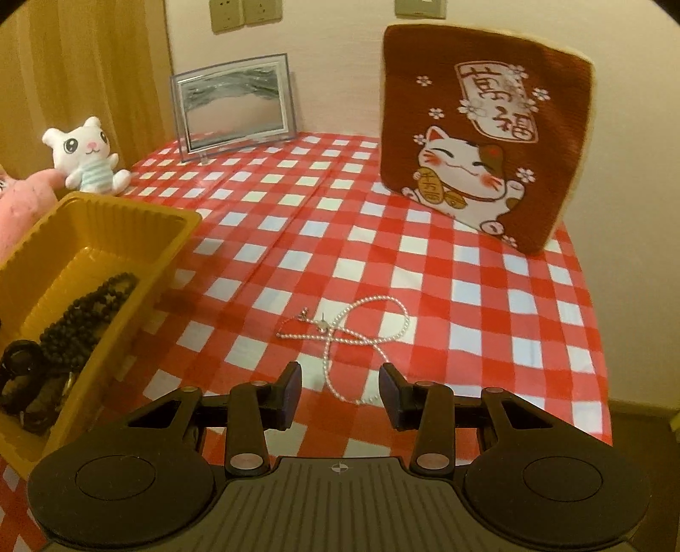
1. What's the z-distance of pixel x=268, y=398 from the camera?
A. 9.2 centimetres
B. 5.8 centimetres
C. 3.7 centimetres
A
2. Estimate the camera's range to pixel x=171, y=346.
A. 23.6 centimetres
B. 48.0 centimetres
A
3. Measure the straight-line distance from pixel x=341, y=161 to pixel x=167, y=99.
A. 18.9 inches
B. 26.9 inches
A
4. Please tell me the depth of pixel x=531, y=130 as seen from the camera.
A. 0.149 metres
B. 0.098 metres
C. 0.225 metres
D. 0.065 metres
C
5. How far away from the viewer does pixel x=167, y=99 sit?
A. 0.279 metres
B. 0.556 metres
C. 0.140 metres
B
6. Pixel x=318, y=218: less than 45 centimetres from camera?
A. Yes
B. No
A
